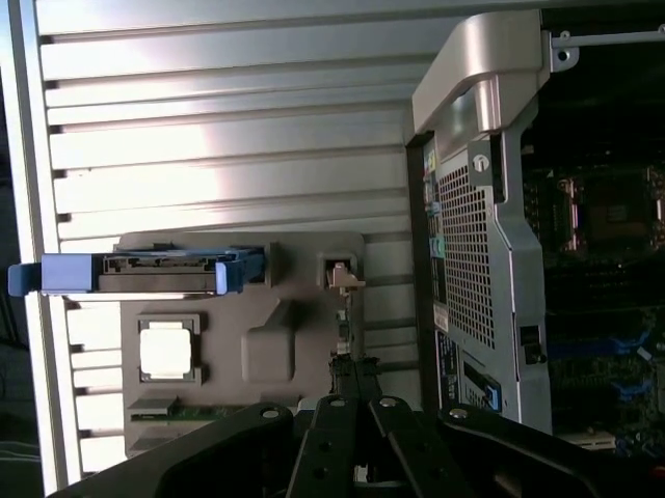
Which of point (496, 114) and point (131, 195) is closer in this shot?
point (496, 114)

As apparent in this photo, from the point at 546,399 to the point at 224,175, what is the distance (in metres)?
0.299

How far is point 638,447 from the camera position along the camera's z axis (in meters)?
0.359

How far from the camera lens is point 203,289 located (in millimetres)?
217

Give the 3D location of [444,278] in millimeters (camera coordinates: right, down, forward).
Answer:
(89, 19, 322)

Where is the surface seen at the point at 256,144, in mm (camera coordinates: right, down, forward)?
(-68, -99, 368)

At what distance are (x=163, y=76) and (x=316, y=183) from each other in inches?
6.62

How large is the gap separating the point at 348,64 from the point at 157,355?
305 millimetres

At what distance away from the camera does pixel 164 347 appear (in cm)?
35.0

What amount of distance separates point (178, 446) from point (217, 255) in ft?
0.494

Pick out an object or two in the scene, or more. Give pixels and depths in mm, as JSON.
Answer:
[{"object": "computer case", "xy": [486, 238], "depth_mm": 234}, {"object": "edge-on gpu", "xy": [341, 317], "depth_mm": 325}]

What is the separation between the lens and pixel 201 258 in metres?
0.218

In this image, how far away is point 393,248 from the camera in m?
0.372

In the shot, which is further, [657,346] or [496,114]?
[657,346]

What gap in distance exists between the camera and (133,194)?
370mm

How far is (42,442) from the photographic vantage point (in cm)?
37.3

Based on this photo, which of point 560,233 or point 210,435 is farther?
point 560,233

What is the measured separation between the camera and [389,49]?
1.191ft
